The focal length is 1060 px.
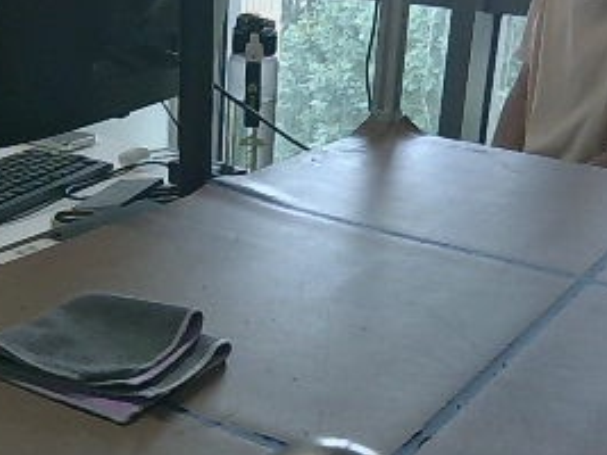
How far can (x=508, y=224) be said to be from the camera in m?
1.061

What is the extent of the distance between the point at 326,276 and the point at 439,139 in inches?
21.53

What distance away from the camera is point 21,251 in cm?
101.0

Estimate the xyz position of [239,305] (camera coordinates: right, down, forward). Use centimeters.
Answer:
(-5.0, 6.1, 81.9)

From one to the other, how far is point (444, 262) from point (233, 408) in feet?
1.101

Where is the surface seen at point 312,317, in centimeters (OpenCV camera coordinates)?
(0.7, 6.8, 80.4)

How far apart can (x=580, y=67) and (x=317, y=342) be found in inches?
53.88

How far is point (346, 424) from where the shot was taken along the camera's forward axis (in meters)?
0.648

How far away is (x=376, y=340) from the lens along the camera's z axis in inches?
30.50

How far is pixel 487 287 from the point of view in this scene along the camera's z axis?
2.921ft

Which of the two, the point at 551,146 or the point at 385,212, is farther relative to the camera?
the point at 551,146

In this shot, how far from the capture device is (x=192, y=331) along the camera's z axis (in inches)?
28.48

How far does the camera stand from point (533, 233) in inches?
41.01

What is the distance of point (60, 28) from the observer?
1.112m

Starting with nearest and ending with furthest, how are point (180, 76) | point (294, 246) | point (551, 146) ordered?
point (294, 246) < point (180, 76) < point (551, 146)

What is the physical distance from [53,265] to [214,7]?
48.4cm

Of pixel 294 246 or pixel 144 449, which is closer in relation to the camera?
pixel 144 449

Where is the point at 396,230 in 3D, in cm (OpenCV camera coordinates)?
(8.9, 0.3, 102.3)

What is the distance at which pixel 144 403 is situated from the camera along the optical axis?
0.645 meters

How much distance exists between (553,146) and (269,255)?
48.44 inches

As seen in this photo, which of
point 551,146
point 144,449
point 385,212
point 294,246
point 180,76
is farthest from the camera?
point 551,146

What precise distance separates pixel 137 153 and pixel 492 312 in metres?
0.846
